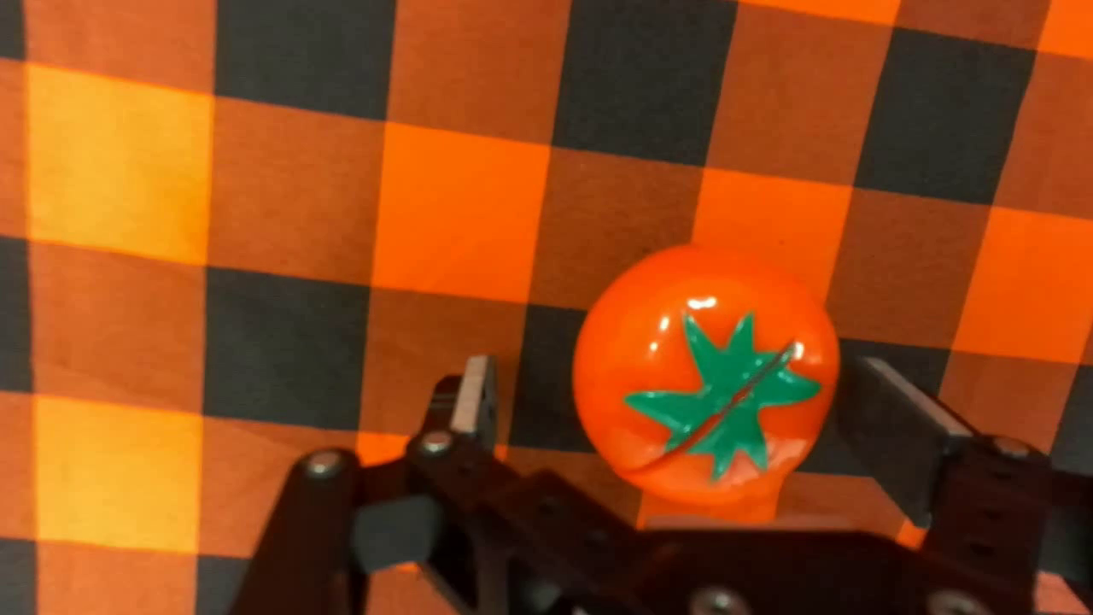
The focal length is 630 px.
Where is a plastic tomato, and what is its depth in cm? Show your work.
Location: (707, 357)
Edge pixels: (584, 323), (820, 428)
Apparent size = √((820 − 584)² + (428 − 323)²) = 258 px
Real size ≈ 5.7 cm
Depth = focal length × real size / apparent size = 630 × 5.7 / 258 = 13.9 cm
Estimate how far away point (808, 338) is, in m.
0.133
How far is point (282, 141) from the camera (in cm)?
15.4
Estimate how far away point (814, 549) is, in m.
0.093
